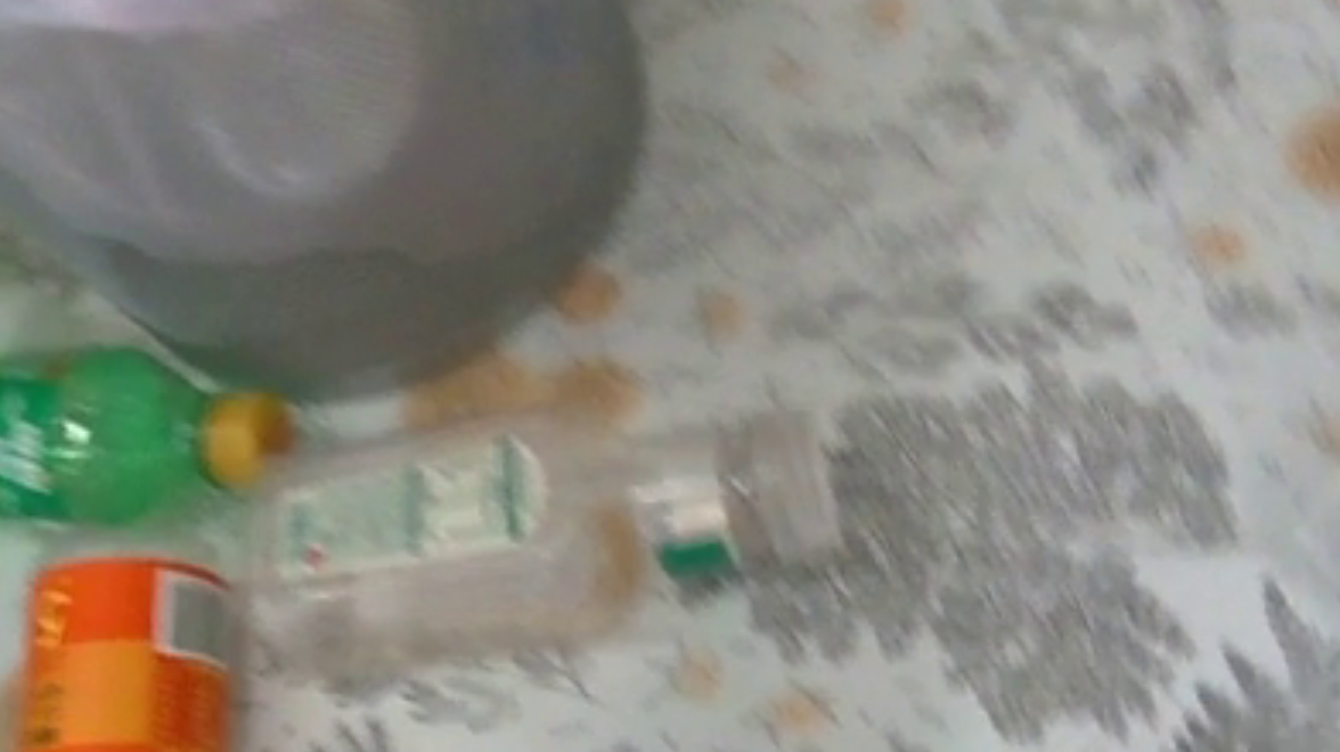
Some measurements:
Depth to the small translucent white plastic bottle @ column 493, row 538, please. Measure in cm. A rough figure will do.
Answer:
36 centimeters.
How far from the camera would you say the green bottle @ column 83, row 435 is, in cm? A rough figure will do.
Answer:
It's about 42 centimeters away.
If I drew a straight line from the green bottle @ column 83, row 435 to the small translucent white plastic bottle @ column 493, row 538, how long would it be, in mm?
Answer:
My estimate is 143 millimeters.
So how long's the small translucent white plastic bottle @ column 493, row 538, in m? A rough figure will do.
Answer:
Approximately 0.17 meters.
